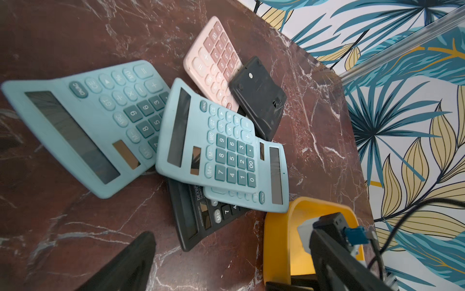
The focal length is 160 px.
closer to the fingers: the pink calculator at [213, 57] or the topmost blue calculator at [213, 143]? the topmost blue calculator
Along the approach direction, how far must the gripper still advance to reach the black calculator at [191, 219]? About 7.7 cm along the axis.
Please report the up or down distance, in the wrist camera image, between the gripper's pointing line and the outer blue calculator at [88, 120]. Shift 3.4 cm up to line up.
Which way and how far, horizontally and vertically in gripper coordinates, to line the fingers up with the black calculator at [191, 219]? Shift 5.0 cm left and 7.8 cm down.
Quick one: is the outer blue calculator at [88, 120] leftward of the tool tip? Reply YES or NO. YES
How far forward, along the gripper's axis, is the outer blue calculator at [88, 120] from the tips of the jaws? That'd be 9.6 cm.
